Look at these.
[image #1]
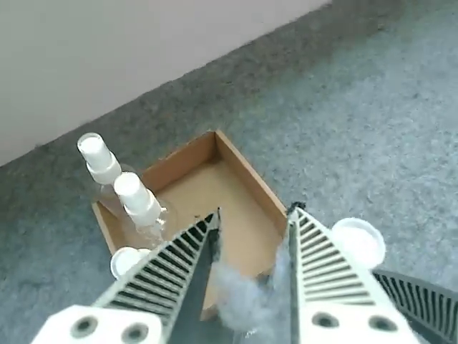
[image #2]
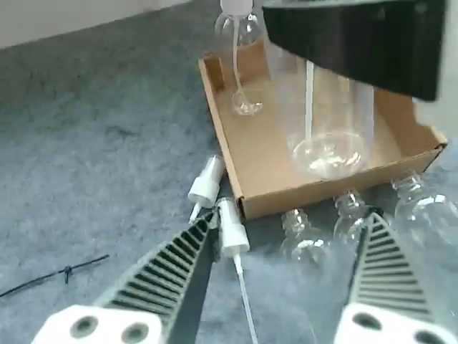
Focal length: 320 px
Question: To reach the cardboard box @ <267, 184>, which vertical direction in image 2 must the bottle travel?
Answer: up

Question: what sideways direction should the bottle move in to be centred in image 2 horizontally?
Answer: left

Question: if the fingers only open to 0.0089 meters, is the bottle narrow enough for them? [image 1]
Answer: no

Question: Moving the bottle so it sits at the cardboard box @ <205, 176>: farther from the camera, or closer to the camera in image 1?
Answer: farther

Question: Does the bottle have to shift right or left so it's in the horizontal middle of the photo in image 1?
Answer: right

